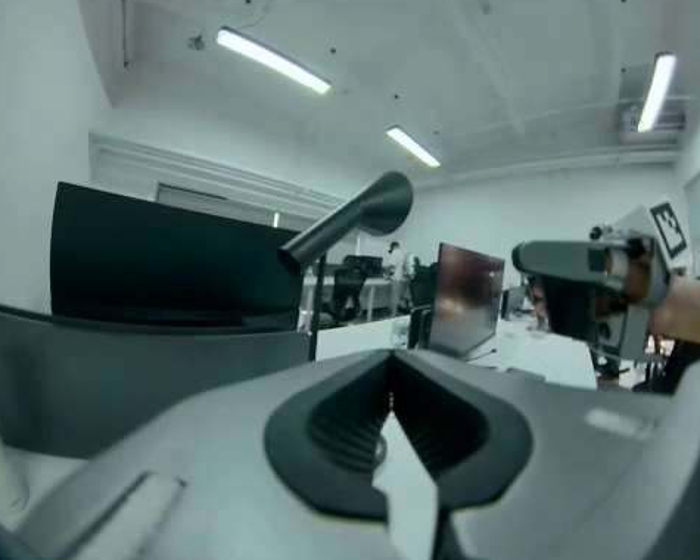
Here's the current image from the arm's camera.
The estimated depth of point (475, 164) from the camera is 3.49m.
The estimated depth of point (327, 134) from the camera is 3.56m.
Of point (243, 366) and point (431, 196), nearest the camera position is point (243, 366).
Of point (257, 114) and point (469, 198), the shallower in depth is point (257, 114).
